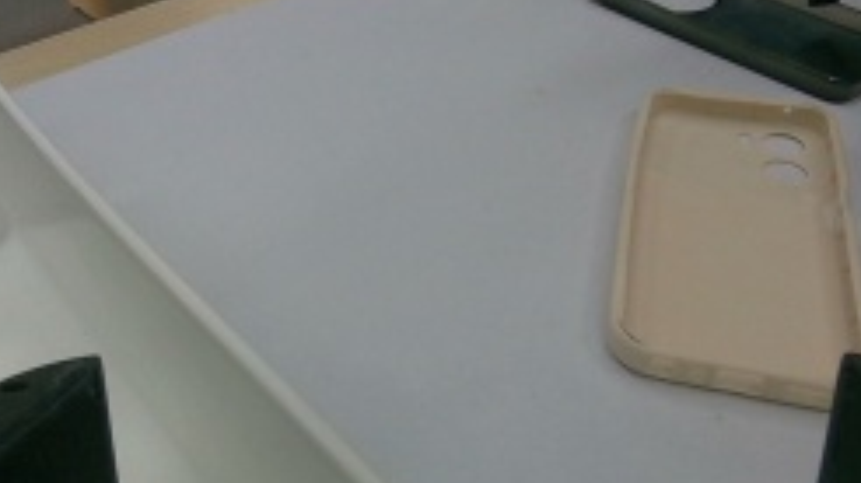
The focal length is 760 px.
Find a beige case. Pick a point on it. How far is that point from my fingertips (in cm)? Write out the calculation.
Where the fingertips would meet: pixel (470, 379), depth ≈ 11.4 cm
Beige case: pixel (740, 239), depth ≈ 28.6 cm
Forward = object depth − fingertip depth = 28.6 − 11.4 = 17.2 cm
Right of the fingertips ≈ 11.7 cm
Down from the fingertips ≈ -4.1 cm
Total distance = √(forward² + right² + down²) = √(17.2² + 11.7² + (-4.1)²) = 21.2 cm
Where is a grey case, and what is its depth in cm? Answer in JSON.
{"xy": [761, 22], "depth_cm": 40.7}
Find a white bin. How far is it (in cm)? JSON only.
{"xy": [243, 397], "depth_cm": 13.1}
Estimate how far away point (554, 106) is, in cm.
35.8
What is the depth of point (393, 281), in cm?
27.4
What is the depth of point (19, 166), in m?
0.205
